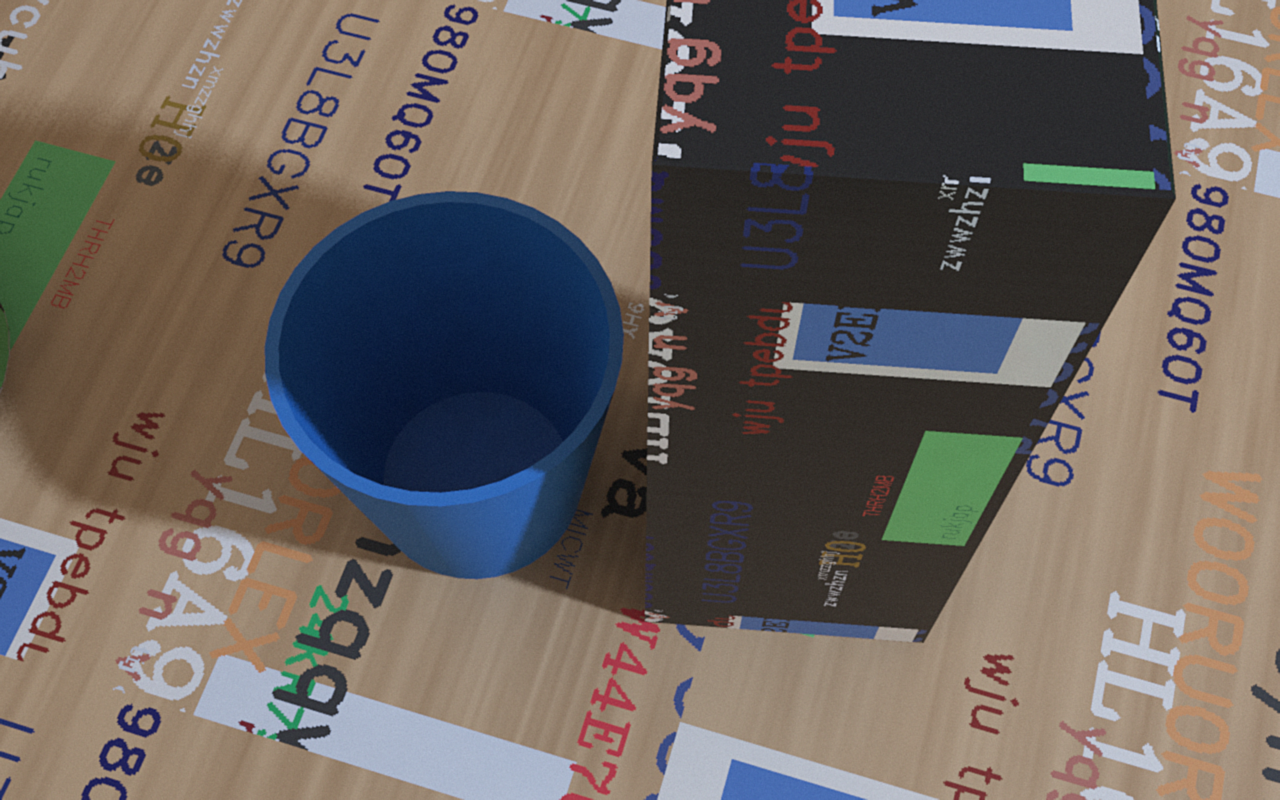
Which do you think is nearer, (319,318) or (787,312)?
(787,312)

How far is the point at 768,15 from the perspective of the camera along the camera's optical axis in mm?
210

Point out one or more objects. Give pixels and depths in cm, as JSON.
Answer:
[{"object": "cup", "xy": [450, 374], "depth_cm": 39.1}]

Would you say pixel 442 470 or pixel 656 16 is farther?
pixel 656 16

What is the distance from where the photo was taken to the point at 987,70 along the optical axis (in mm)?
206

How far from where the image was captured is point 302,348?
1.102 feet

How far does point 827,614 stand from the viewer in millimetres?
358

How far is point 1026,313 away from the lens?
0.227 m

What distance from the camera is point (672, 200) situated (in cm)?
20.7

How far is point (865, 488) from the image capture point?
0.290 metres

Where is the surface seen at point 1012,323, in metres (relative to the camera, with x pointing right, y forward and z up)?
(0.057, 0.230, 0.012)

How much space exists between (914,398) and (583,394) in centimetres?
12.3

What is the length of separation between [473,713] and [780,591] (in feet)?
0.268

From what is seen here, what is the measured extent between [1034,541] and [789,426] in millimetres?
142

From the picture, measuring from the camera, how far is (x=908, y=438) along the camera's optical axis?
0.269 meters

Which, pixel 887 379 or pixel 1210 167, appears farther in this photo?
pixel 1210 167

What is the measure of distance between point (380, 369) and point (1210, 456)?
0.713 ft

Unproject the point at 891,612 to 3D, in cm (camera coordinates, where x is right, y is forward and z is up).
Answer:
(5.9, 35.3, -5.0)
